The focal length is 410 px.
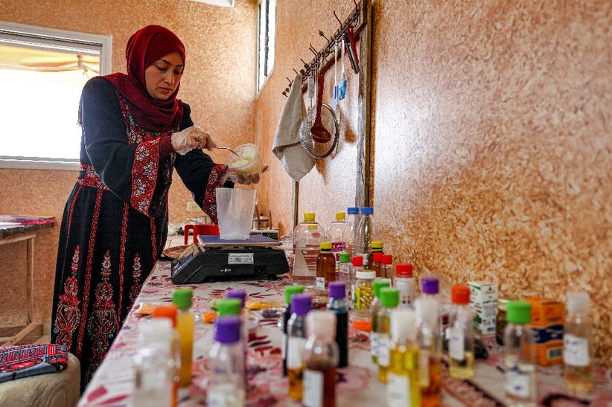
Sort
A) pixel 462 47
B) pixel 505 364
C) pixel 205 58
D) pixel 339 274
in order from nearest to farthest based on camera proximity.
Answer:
1. pixel 505 364
2. pixel 462 47
3. pixel 339 274
4. pixel 205 58

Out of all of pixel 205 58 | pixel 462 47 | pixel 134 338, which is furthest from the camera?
pixel 205 58

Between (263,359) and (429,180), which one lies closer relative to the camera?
(263,359)

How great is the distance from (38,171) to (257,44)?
8.02 ft

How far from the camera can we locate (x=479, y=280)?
93 centimetres

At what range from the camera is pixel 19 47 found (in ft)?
11.9

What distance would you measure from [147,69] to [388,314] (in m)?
1.53

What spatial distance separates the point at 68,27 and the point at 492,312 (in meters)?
4.28

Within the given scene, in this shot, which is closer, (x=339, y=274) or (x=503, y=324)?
(x=503, y=324)

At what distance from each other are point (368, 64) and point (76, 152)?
327 cm

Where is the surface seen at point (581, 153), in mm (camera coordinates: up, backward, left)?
(85, -699, -472)

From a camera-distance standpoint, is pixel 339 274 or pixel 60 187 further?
pixel 60 187

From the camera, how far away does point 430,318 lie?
1.97 feet

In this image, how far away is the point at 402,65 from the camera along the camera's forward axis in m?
1.31

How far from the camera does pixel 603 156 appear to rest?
26.2 inches

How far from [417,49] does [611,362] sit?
93 cm

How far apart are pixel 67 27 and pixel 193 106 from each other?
129cm

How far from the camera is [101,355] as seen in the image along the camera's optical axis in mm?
1529

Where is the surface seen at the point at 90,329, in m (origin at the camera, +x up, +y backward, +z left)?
(-0.48, -1.55, 0.82)

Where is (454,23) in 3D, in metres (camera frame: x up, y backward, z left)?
(0.46, -1.04, -0.38)

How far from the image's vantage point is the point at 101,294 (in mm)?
1578

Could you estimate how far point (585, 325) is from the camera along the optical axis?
2.02 ft

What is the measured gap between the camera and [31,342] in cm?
337
